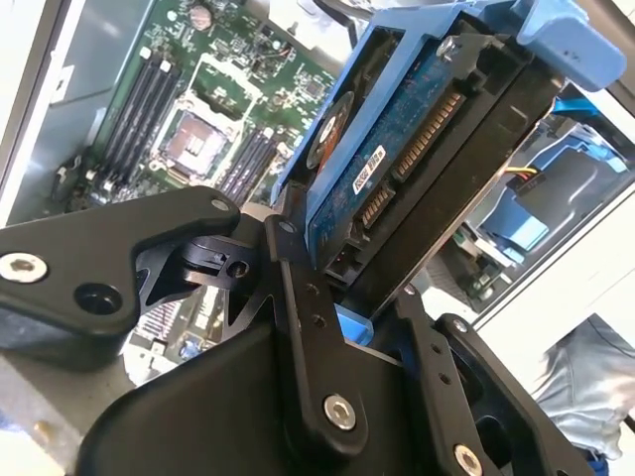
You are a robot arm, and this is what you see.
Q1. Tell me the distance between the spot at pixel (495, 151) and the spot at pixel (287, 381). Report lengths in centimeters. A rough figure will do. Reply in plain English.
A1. The 3D distance between the spot at pixel (495, 151) and the spot at pixel (287, 381) comes to 7 cm.

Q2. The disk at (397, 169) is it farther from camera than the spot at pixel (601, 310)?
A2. Nope.

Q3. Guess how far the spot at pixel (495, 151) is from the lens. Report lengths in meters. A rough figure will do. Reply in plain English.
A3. The spot at pixel (495, 151) lies at roughly 0.09 m from the camera.

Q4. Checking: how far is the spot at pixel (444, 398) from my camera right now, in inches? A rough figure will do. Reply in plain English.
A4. Looking through the camera, the spot at pixel (444, 398) is about 3 in away.

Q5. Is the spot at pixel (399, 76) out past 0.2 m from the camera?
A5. Nope.

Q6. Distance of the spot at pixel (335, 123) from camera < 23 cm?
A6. Yep.

